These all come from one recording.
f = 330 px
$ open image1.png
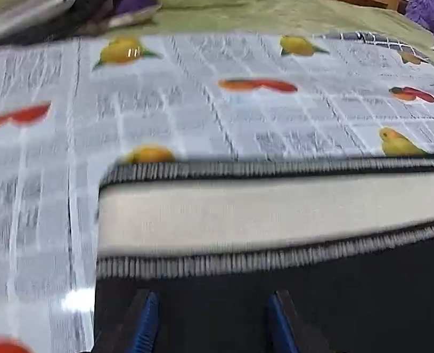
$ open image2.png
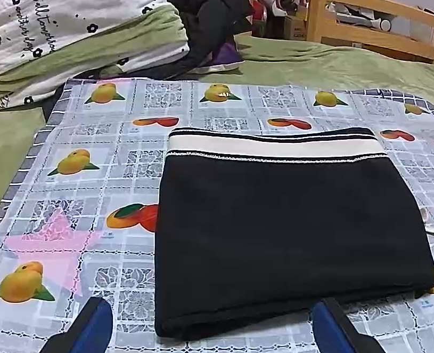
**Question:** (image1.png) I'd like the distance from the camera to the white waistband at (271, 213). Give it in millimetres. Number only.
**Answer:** 137

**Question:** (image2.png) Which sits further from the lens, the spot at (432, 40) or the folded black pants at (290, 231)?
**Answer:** spot at (432, 40)

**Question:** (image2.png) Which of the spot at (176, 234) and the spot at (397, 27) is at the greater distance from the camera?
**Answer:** spot at (397, 27)

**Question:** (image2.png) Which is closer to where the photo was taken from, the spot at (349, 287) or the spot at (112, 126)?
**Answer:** spot at (349, 287)

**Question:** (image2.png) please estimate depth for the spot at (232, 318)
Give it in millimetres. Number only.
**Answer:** 266

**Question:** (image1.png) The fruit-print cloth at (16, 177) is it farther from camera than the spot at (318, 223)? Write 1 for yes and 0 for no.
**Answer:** 1

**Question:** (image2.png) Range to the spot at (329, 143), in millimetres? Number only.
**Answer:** 445

